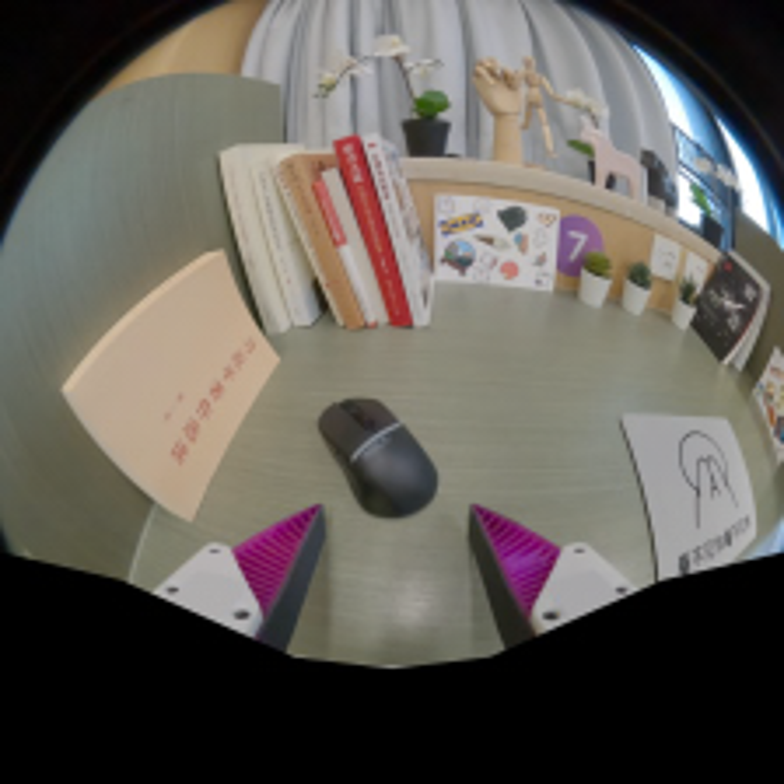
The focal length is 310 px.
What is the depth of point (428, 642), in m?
0.131
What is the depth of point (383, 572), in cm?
16.9
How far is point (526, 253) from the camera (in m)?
0.425
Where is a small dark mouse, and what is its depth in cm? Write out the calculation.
Location: (386, 470)
Edge pixels: (347, 473), (412, 438)
Span in the image = √((412 − 347)² + (473 − 438)²) = 74 px
Actual span ≈ 4.9 cm
Distance = focal length × actual span ÷ span in the image = 310 × 4.9 ÷ 74 = 20.5 cm
